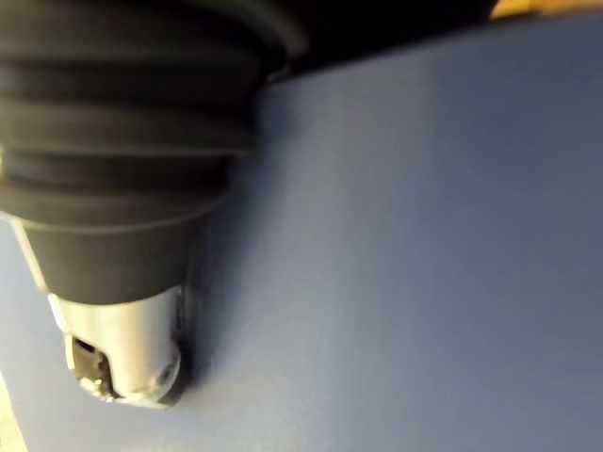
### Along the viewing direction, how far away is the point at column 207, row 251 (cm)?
8.4 cm.

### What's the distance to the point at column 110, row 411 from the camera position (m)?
0.169 m.

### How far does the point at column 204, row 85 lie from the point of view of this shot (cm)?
5.2 cm.

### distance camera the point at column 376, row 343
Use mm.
67 mm.

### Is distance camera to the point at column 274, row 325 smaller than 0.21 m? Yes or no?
Yes.

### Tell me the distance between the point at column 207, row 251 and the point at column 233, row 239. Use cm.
0.9 cm.

